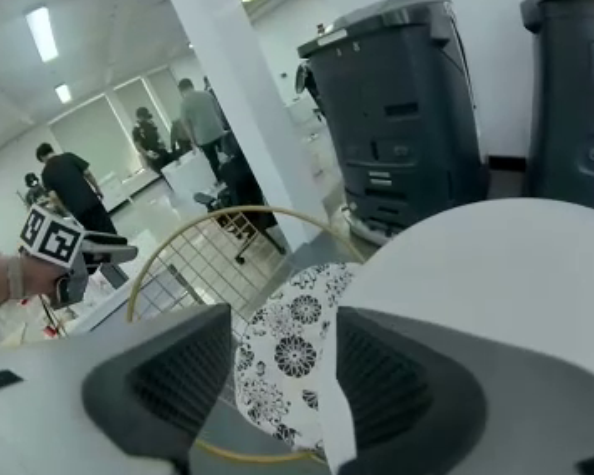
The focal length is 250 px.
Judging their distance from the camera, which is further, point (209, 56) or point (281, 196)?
point (281, 196)

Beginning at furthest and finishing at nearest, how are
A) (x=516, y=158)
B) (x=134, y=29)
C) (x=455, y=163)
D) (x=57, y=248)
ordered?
(x=134, y=29), (x=516, y=158), (x=455, y=163), (x=57, y=248)

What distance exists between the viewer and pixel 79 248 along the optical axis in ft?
1.066

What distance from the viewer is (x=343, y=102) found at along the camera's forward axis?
90.3cm

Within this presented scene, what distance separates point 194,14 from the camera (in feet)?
2.560

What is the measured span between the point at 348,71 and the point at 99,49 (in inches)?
178.66

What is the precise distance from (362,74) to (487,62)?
0.911 metres

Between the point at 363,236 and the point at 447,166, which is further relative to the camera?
the point at 363,236

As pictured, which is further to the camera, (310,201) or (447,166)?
(310,201)

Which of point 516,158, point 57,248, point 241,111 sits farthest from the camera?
point 516,158

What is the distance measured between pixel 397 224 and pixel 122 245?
1105mm

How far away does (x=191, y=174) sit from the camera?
358.3 centimetres

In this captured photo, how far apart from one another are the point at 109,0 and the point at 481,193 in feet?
13.076

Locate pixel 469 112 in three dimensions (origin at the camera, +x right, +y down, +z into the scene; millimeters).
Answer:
(706, -470, 827)

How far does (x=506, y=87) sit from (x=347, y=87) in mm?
1015

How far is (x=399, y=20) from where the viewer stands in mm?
558

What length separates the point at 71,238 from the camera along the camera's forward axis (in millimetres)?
307

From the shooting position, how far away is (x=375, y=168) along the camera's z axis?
1028mm

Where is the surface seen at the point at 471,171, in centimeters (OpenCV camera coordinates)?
(75.2, -25.5, 94.4)

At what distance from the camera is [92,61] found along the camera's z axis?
288.7 centimetres

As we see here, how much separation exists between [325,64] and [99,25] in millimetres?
3660

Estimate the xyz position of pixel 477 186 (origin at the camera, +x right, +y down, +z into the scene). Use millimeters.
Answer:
(849, -207, 1032)

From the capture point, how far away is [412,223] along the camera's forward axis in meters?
1.110
